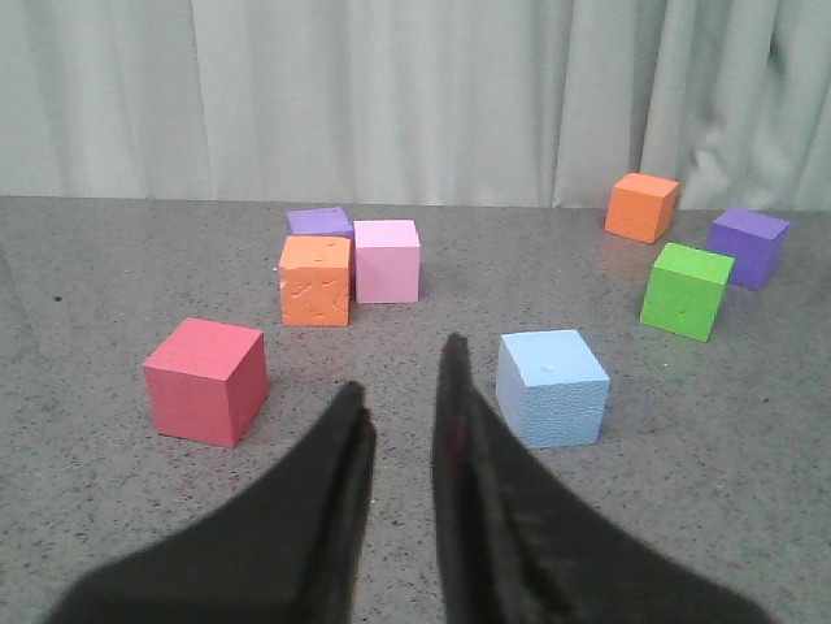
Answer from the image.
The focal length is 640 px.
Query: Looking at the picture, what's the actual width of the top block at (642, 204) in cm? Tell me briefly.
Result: Just about 8.2 centimetres.
